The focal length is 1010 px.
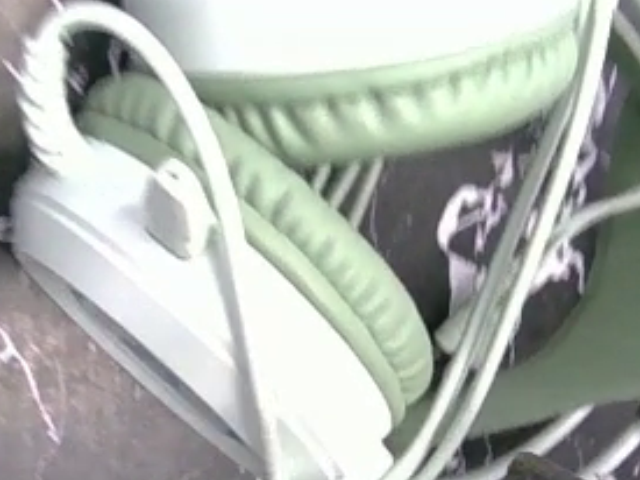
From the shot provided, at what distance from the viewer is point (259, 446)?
19.2 centimetres

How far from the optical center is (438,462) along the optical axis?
0.800 ft

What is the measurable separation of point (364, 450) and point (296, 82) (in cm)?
7.6

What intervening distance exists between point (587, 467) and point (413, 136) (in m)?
0.204

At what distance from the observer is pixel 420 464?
0.245 metres

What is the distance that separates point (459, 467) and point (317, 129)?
0.175m

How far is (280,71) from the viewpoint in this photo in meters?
0.194

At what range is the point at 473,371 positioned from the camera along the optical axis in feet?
0.811

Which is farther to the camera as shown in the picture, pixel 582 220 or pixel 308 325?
pixel 582 220

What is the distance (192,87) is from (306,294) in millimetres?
47

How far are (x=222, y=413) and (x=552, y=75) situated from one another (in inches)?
3.79

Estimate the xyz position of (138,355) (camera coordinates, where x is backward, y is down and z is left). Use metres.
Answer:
(-0.202, 0.024, 0.037)

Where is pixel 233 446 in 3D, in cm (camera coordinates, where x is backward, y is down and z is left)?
(-20.3, 4.2, 1.8)

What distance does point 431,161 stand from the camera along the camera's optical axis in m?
0.314

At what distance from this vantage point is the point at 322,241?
0.630 feet

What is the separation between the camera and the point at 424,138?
201mm

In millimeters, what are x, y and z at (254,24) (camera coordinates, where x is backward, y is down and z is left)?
(-194, -40, 13)

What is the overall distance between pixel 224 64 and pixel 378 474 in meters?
0.092

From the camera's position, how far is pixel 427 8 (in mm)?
194
